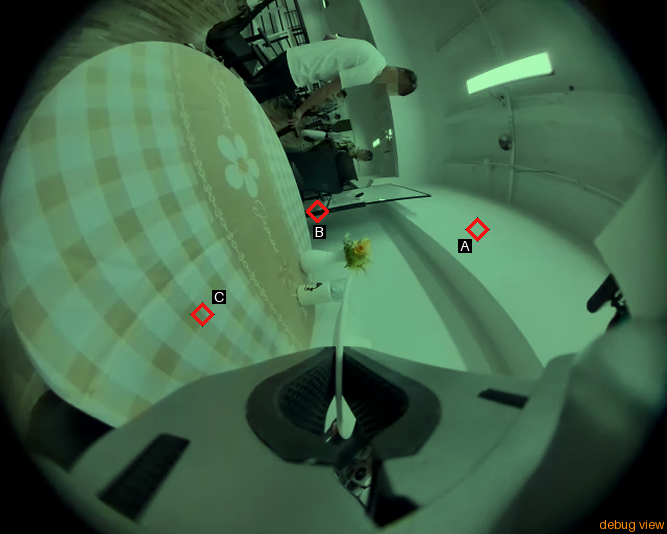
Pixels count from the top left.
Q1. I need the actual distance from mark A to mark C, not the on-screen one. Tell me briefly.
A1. Just about 1387 mm.

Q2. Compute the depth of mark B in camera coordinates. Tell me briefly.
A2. Looks like 1192 mm.

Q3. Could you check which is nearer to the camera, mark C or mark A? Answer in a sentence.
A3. That's mark C.

